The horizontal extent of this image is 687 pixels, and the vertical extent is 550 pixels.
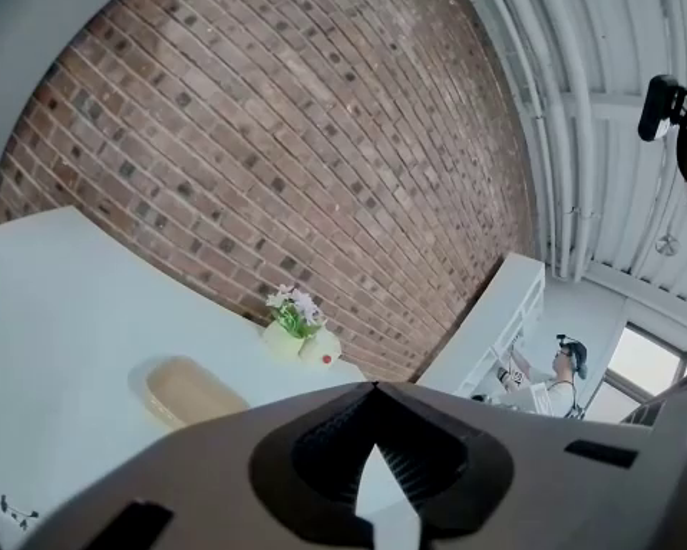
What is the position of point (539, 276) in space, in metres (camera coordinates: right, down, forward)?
(1.196, 0.009, 1.002)

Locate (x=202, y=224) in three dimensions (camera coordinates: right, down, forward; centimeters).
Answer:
(-38.3, -13.3, 54.2)

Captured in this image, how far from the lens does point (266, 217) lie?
0.607m

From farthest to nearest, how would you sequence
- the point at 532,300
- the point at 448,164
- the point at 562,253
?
the point at 562,253
the point at 532,300
the point at 448,164

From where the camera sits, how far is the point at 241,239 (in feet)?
1.968

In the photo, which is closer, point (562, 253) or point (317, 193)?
point (317, 193)

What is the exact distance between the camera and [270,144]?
1.760ft

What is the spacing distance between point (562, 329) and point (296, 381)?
242.5 cm

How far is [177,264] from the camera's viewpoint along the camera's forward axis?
0.545 m

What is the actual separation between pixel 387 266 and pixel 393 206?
241mm

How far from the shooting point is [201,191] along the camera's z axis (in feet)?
1.680

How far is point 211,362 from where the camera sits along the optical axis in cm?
41.1

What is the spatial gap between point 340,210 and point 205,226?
40.0 cm

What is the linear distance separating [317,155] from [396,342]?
2.972ft

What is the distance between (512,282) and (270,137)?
1405 mm

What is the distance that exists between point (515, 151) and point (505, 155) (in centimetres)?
14.3

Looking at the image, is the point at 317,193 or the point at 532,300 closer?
the point at 317,193

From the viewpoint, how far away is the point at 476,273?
117.2 centimetres

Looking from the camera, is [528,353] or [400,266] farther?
[528,353]

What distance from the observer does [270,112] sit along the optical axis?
501mm

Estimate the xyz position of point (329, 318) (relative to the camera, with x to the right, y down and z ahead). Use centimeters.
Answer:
(-5.7, 16.4, 82.3)

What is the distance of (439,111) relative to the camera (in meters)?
0.681

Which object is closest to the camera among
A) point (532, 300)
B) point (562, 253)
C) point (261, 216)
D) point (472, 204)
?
point (261, 216)
